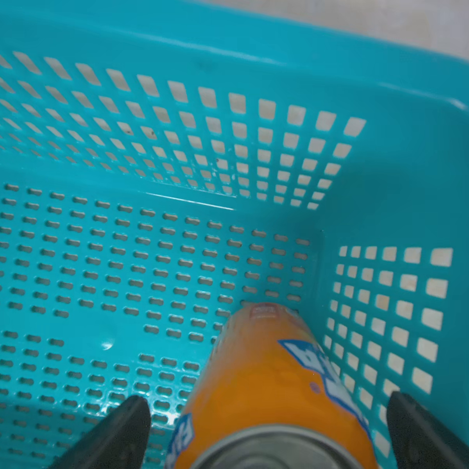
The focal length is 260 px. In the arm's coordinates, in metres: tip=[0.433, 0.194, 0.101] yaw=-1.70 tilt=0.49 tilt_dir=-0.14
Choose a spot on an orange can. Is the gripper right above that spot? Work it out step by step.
Orange can: pixel (271, 412)
Going straight down, the gripper lands at: (271, 399)
Offset right in the image ≈ 0.000 m
Offset up in the image ≈ 0.010 m (measured in the arm's xy plane; from this camera angle, the point appears below the landing spot)
Image right, in the arm's axes = (cos(yaw), sin(yaw)) = (cos(-1.70), sin(-1.70)) = (-0.129, -0.992)
Image up, in the arm's axes = (-sin(yaw), cos(yaw)) = (0.992, -0.129)
Move = offset right · image right + offset up · image up = 0.000 · (-0.129, -0.992) + 0.010 · (0.992, -0.129) = (0.010, -0.001) m
Target = tip + move = (0.433, 0.194) + (0.010, -0.001) = (0.443, 0.193) m
Length of the move = √(0.010² + (-0.001)²) = 0.010 m
Lined up (within 0.02 m)? 0.010 < 0.02, so yes
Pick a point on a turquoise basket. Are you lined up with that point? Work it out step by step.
Turquoise basket: pixel (158, 163)
Going straight down, the gripper lands at: (271, 399)
Offset right in the image ≈ -0.066 m
Offset up in the image ≈ 0.098 m
Image right, in the arm's axes = (cos(yaw), sin(yaw)) = (cos(-1.70), sin(-1.70)) = (-0.129, -0.992)
Image up, in the arm's axes = (-sin(yaw), cos(yaw)) = (0.992, -0.129)
Move = offset right · image right + offset up · image up = -0.066 · (-0.129, -0.992) + 0.098 · (0.992, -0.129) = (0.106, 0.053) m
Target = tip + move = (0.433, 0.194) + (0.106, 0.053) = (0.539, 0.247) m
Length of the move = √(0.106² + 0.053²) = 0.119 m
Lined up (within 0.02 m)? 0.119 ≥ 0.02, so no
